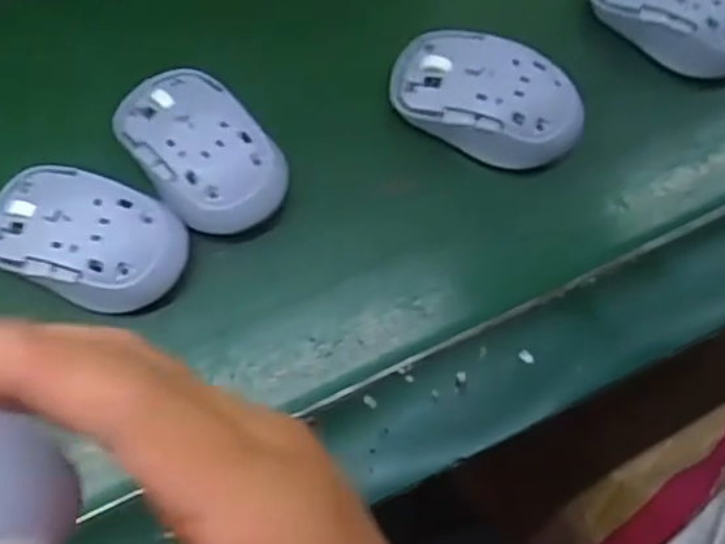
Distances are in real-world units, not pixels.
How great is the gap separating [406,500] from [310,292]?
0.32 meters

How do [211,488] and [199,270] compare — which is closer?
[211,488]

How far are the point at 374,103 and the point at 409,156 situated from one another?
3.8cm

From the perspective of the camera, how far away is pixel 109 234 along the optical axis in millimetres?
352

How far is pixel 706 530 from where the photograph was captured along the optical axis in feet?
1.67

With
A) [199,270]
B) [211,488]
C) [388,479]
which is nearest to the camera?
[211,488]

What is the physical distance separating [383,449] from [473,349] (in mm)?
67

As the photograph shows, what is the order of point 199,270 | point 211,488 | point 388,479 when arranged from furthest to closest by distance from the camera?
1. point 199,270
2. point 388,479
3. point 211,488

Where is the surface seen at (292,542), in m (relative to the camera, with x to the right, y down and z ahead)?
(-0.014, 0.055, 0.153)

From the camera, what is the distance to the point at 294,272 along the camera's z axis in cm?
39.5

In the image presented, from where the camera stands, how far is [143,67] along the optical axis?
43.1 cm

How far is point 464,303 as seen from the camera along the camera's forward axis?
0.38 m

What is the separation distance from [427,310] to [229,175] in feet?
0.39

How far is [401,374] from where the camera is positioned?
36.7 cm

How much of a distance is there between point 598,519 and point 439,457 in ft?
1.03

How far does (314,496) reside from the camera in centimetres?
15.8

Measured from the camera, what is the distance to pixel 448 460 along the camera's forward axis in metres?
0.35

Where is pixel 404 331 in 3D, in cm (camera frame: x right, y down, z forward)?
(2.1, 3.0, 37.4)

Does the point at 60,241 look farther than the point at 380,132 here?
No

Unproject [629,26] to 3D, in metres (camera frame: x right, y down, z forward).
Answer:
(0.145, -0.134, 0.412)

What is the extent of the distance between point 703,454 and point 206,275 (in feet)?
1.29

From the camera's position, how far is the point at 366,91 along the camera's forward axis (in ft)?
1.37
